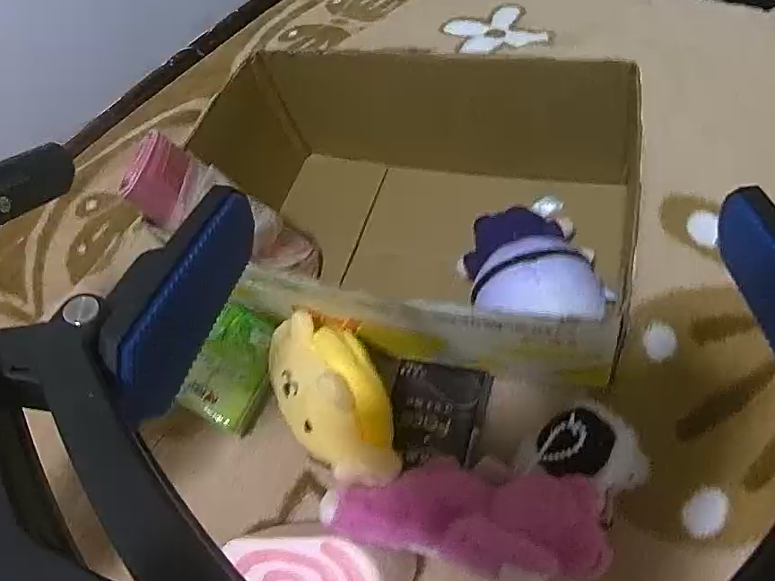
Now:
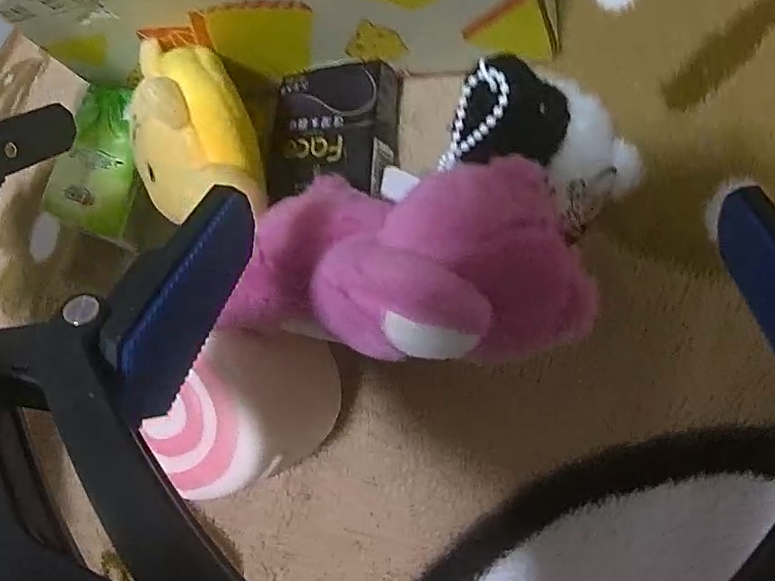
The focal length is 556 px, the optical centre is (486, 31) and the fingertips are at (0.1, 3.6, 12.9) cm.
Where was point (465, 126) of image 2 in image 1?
[549, 448]
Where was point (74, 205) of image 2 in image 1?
[197, 399]
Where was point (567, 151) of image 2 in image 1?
[608, 468]
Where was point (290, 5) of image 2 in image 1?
[432, 337]
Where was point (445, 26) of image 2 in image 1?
[543, 367]
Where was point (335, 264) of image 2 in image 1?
[468, 529]
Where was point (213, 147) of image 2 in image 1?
[370, 432]
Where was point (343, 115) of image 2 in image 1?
[453, 405]
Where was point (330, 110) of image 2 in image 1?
[442, 398]
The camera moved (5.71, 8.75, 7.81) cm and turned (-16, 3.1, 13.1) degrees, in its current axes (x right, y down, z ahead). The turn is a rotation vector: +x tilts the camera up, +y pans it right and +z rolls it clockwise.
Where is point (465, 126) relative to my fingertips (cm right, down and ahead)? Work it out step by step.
Same point in image 1: (549, 448)
Lens distortion: too large to triangulate
Estimated depth ≈ 16.0 cm
Right of the camera = (x - centre x) × depth / focal length = (465 - 486) × 16.0 / 556 = -0.6 cm
Down from the camera = (y - centre y) × depth / focal length = (126 - 31) × 16.0 / 556 = 2.7 cm
Offset = (right, down, depth) - fingertips = (-0.6, 2.7, 16.0) - (0.1, 3.6, 12.9) = (-0.7, -0.9, 3.1) cm
Between the fingers? no
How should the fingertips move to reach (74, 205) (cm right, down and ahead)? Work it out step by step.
Same point in image 1: (197, 399)
Lens distortion: too large to triangulate
Estimated depth ≈ 19.2 cm
Right of the camera ≈ -18.7 cm
Down from the camera ≈ 7.9 cm
Offset = (right, down, depth) - fingertips = (-18.7, 7.9, 19.2) - (0.1, 3.6, 12.9) = (-18.8, 4.3, 6.3) cm
Between the fingers? no
